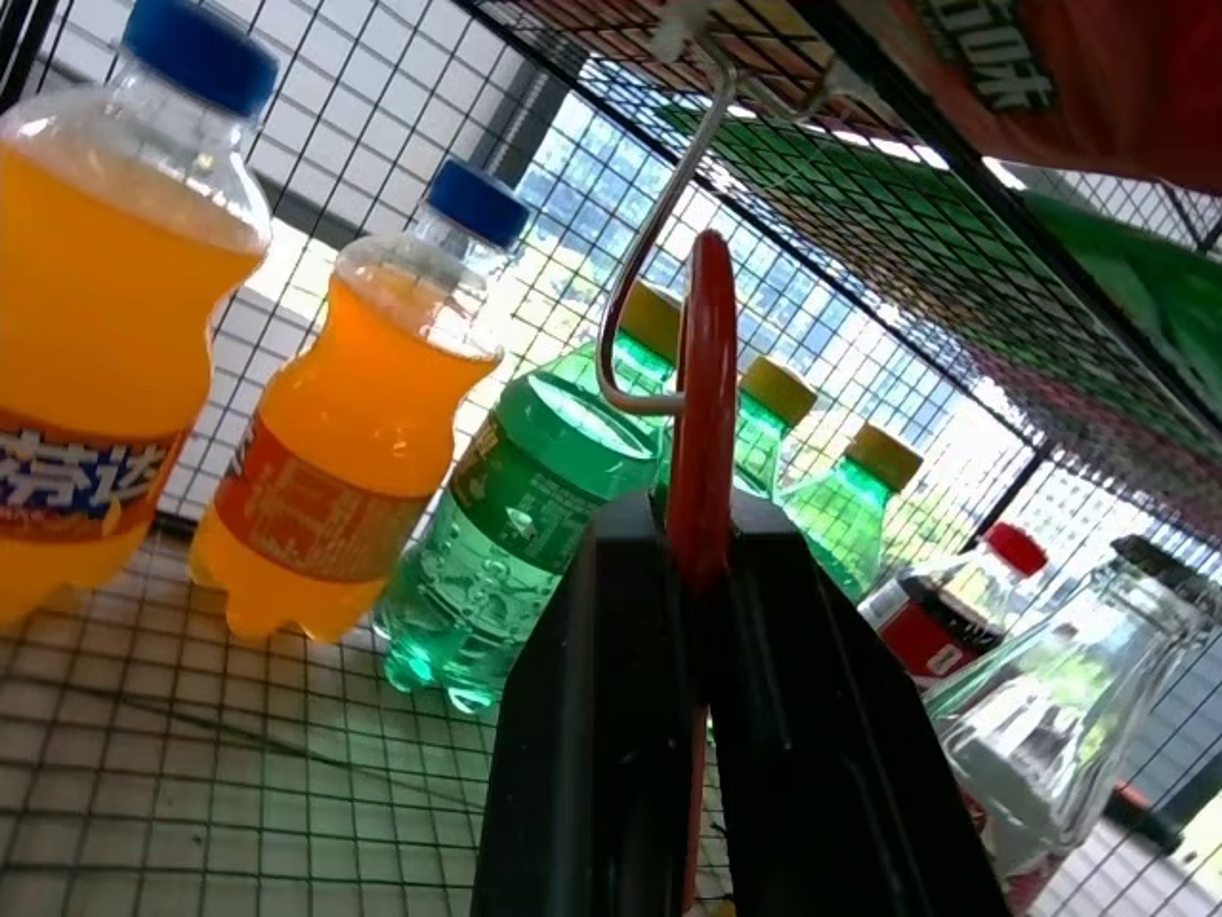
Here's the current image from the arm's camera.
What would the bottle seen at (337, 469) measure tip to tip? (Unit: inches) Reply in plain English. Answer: Somewhere around 6 inches.
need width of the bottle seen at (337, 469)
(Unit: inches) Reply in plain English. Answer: That'd be about 2 inches.
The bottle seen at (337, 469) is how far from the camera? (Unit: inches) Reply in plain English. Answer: Estimated at 9 inches.
